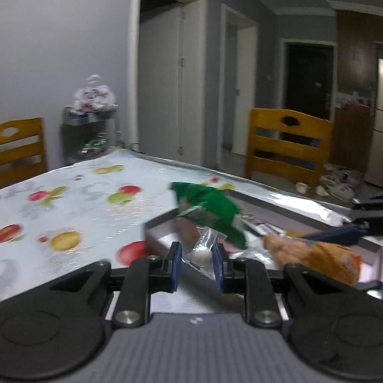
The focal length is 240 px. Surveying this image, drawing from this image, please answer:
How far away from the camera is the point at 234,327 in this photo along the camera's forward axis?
5.3cm

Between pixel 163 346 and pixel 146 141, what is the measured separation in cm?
298.5

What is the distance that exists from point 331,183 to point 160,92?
7.452 feet

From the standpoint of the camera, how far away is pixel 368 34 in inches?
80.35

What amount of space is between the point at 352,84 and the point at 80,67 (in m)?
3.379

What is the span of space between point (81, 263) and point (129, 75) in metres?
1.707

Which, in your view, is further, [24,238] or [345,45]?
[345,45]

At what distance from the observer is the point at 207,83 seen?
2366 millimetres

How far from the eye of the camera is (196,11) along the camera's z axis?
1.979 m

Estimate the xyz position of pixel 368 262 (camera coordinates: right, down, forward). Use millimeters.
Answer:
(260, 105, 265)

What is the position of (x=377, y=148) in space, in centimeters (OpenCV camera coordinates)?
(246.4, -58.3, 239.1)

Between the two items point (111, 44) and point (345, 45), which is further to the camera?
point (345, 45)

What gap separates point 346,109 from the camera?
274.6 cm

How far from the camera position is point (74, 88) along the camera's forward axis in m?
1.323

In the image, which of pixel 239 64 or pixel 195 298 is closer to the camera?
pixel 195 298

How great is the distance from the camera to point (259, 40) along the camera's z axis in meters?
2.921

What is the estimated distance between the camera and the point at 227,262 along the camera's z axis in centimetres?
11.4
